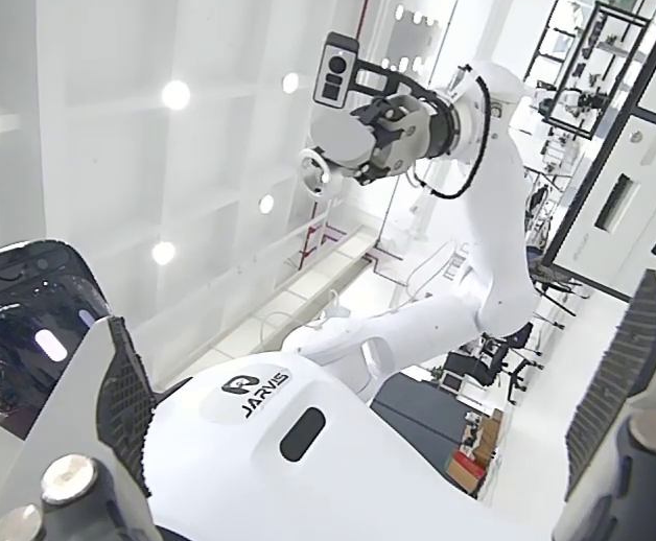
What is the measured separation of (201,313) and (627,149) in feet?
19.92

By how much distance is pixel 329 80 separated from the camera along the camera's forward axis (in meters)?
0.52

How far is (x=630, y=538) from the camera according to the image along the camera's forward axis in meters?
0.06

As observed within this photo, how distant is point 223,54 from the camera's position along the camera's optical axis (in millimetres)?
5268

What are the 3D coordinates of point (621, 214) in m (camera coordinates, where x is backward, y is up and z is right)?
(-0.970, 0.115, 0.591)

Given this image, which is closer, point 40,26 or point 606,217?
point 606,217

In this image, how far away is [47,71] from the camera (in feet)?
12.97

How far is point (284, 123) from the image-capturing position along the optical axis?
6396 mm

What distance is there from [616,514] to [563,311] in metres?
4.44

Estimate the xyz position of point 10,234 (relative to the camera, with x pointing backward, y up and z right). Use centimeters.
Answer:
(-462.2, 29.5, -272.3)

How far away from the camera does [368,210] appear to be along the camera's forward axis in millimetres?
7084

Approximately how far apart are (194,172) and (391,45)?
3.13 metres

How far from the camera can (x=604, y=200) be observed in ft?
3.20

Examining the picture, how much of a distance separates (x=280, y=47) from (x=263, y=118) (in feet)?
2.64

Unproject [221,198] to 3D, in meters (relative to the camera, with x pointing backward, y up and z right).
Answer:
(-5.995, 0.799, -1.259)

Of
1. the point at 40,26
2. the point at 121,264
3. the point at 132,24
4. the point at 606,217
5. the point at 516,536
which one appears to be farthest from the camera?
the point at 121,264

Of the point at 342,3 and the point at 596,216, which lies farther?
the point at 342,3

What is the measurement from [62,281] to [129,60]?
452.2 centimetres

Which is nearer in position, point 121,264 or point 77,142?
point 77,142

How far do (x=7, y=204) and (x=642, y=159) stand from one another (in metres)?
4.86

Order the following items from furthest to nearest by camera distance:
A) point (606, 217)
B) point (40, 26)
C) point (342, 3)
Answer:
1. point (342, 3)
2. point (40, 26)
3. point (606, 217)

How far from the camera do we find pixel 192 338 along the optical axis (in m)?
6.63

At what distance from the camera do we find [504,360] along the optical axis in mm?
4503
